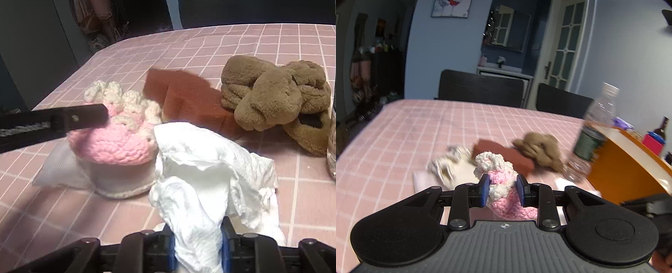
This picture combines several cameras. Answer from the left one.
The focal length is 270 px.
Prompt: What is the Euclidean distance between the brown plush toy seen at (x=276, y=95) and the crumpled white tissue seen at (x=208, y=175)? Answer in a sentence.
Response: The distance separating the brown plush toy seen at (x=276, y=95) and the crumpled white tissue seen at (x=208, y=175) is roughly 4in.

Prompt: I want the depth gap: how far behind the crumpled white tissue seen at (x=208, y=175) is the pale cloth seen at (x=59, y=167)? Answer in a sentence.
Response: Along the optical axis, the pale cloth seen at (x=59, y=167) lies beyond the crumpled white tissue seen at (x=208, y=175) by 6in.

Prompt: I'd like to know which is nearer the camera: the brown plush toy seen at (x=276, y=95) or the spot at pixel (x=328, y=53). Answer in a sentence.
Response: Measured from the camera, the closer of the brown plush toy seen at (x=276, y=95) and the spot at pixel (x=328, y=53) is the brown plush toy seen at (x=276, y=95).

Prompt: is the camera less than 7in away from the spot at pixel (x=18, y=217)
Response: no

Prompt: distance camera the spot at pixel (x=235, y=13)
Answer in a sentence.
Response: The spot at pixel (x=235, y=13) has a depth from the camera of 24in.

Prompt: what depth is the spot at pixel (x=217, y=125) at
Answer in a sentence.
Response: In camera coordinates, the spot at pixel (x=217, y=125) has a depth of 10in.

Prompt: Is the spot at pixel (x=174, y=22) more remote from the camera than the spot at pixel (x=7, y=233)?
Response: yes

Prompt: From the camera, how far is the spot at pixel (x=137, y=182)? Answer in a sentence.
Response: The spot at pixel (x=137, y=182) is at a depth of 9in.

